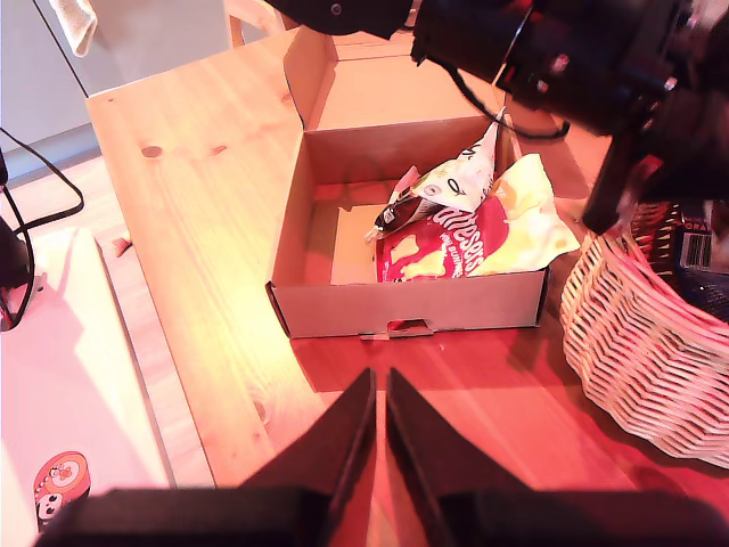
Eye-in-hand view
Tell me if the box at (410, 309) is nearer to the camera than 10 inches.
no

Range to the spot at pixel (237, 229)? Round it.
Roughly 20 inches from the viewpoint.

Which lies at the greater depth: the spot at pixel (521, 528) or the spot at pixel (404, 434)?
It would be the spot at pixel (404, 434).

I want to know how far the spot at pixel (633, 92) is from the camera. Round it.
Its depth is about 9 inches.

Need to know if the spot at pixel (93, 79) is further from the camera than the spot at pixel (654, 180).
yes

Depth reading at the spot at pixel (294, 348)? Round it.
Roughly 16 inches.

